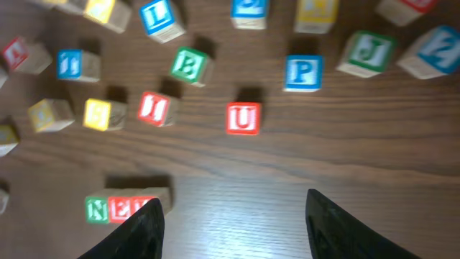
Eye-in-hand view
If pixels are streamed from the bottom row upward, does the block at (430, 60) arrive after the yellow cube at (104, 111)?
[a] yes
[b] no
[a]
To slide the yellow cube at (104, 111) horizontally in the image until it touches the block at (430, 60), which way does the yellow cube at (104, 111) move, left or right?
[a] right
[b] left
[a]
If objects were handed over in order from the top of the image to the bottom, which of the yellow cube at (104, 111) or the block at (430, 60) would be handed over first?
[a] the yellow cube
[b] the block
[b]
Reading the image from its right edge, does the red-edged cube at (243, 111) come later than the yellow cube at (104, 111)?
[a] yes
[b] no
[b]
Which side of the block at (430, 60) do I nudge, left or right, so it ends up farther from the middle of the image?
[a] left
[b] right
[a]
